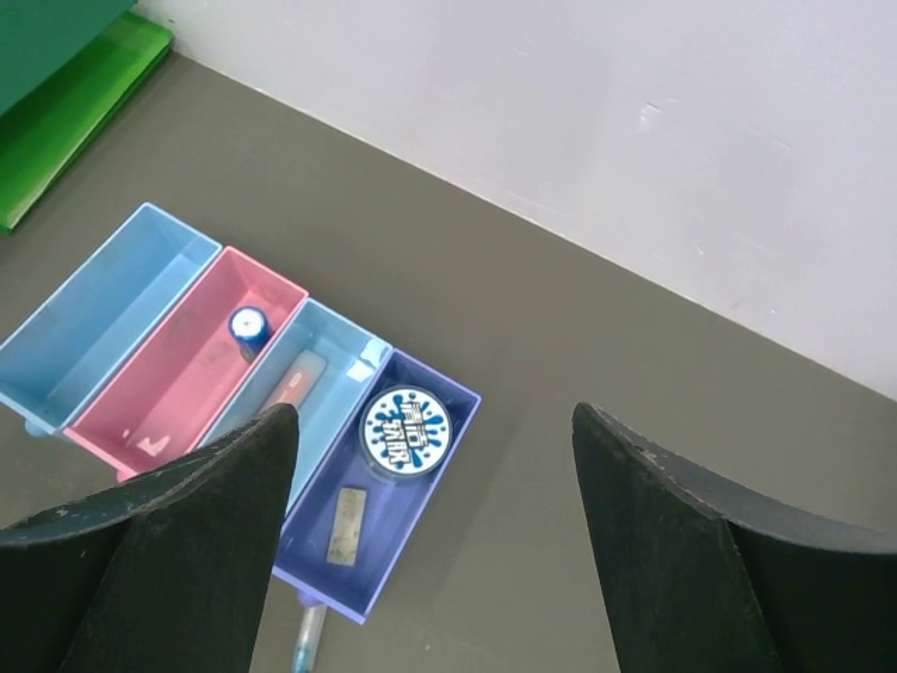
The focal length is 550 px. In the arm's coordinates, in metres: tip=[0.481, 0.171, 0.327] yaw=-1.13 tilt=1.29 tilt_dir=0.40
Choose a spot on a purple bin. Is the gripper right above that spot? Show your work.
Purple bin: pixel (310, 536)
Spot straight below the gripper: (382, 522)
Error right in the picture ≈ -0.053 m
Error up in the picture ≈ -0.011 m
Picture right, in the arm's axes = (cos(yaw), sin(yaw)) = (cos(-1.13), sin(-1.13)) = (0.427, -0.904)
Picture up, in the arm's axes = (-sin(yaw), cos(yaw)) = (0.904, 0.427)
Move = error right · picture right + error up · picture up = -0.053 · (0.427, -0.904) + (-0.011) · (0.904, 0.427) = (-0.033, 0.043) m
New position = tip + move = (0.481, 0.171) + (-0.033, 0.043) = (0.448, 0.214) m
Distance to move = √((-0.033)² + 0.043²) = 0.054 m
Lined up (within 0.02 m)? 0.054 ≥ 0.02, so no
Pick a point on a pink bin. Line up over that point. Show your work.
Pink bin: pixel (154, 412)
Spot straight below the gripper: (382, 522)
Error right in the picture ≈ -0.180 m
Error up in the picture ≈ 0.077 m
Picture right, in the arm's axes = (cos(yaw), sin(yaw)) = (cos(-1.13), sin(-1.13)) = (0.427, -0.904)
Picture up, in the arm's axes = (-sin(yaw), cos(yaw)) = (0.904, 0.427)
Move = error right · picture right + error up · picture up = -0.180 · (0.427, -0.904) + 0.077 · (0.904, 0.427) = (-0.007, 0.196) m
New position = tip + move = (0.481, 0.171) + (-0.007, 0.196) = (0.474, 0.367) m
Distance to move = √((-0.007)² + 0.196²) = 0.196 m
Lined up already (within 0.02 m)? 0.196 ≥ 0.02, so no
